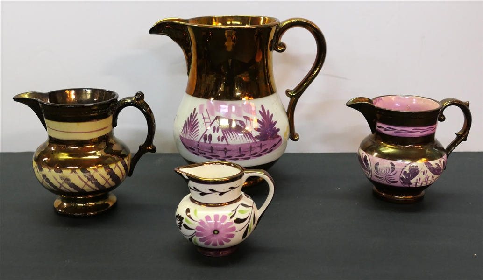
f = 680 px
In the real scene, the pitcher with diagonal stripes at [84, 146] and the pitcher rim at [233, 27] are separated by 20.7 cm, point to point.
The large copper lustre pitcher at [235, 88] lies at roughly 76.7 cm from the camera.
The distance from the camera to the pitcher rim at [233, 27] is 73.9 cm.
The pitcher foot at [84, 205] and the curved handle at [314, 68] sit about 31.4 cm from each other.
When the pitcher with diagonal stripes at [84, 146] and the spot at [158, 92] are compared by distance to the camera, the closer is the pitcher with diagonal stripes at [84, 146].
